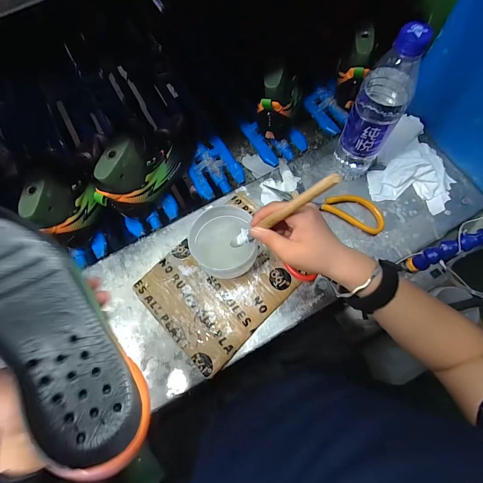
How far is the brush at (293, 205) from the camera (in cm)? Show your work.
Edges: (230, 245), (341, 176)
Actual span parallel to the image plane ~ 14.3 cm
Span in the image = sqrt((341 - 230)**2 + (245 - 176)**2) = 131 px
Focal length ~ 290 px
Depth = focal length * actual span / span in the image = 290 * 14.3 / 131 = 31.7 cm
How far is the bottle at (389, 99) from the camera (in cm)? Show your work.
Edges: (426, 23), (343, 176)
Actual span parallel to the image plane ~ 24.0 cm
Span in the image = sqrt((426 - 343)**2 + (176 - 23)**2) = 174 px
Depth = focal length * actual span / span in the image = 290 * 24.0 / 174 = 40.0 cm
